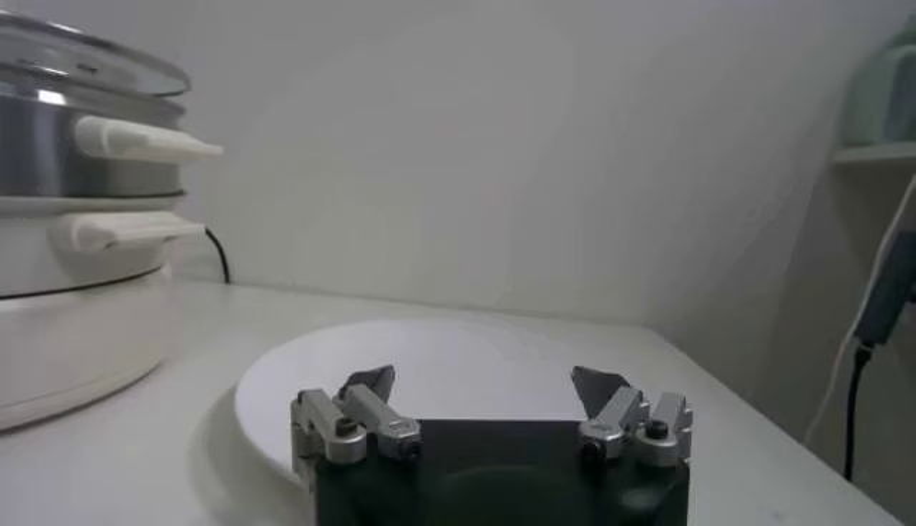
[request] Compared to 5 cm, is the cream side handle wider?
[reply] No
